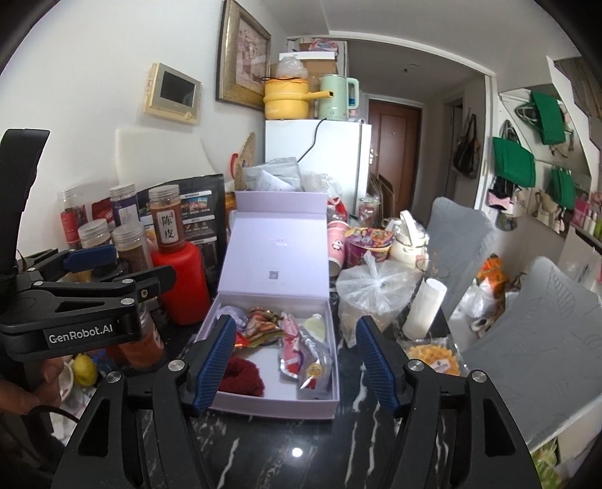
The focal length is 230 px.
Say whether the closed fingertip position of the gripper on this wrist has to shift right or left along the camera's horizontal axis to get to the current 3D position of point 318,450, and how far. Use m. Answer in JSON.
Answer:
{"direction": "right", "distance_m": 0.029}

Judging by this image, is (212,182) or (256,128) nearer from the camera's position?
(212,182)

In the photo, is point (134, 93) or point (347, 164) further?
point (347, 164)

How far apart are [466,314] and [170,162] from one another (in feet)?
6.711

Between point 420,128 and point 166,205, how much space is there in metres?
3.975

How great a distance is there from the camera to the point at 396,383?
72 millimetres

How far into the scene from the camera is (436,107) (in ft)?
7.876

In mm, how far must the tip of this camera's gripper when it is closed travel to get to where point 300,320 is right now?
347

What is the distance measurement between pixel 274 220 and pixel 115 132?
45.7 cm

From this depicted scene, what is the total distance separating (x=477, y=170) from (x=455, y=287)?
1637mm

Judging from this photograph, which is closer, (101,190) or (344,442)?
(344,442)

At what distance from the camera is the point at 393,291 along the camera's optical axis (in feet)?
1.300

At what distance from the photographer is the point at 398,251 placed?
548 millimetres

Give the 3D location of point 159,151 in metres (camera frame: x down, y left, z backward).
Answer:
(-0.288, 0.374, -0.509)

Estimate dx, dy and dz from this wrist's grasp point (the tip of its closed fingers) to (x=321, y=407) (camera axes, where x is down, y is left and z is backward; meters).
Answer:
(0.162, -0.033, -0.130)

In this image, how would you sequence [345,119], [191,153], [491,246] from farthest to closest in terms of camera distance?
[345,119]
[191,153]
[491,246]

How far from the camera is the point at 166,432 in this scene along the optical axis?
0.154 ft

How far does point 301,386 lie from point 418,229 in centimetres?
45.7

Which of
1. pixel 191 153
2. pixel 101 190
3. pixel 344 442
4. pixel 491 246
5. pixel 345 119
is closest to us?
pixel 344 442

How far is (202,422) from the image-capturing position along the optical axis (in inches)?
10.06

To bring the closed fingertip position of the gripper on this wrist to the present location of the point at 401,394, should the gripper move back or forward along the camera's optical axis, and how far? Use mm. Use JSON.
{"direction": "back", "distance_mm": 61}

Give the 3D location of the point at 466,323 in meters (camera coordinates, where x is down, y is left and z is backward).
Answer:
(0.517, -1.327, -1.396)

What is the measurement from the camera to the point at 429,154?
2858 mm

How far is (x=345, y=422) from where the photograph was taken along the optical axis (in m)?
0.270

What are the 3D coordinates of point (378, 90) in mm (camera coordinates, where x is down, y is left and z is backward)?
(-2517, -1251, -2683)

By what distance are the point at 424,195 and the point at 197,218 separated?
11.804ft

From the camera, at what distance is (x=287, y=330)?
1.354ft
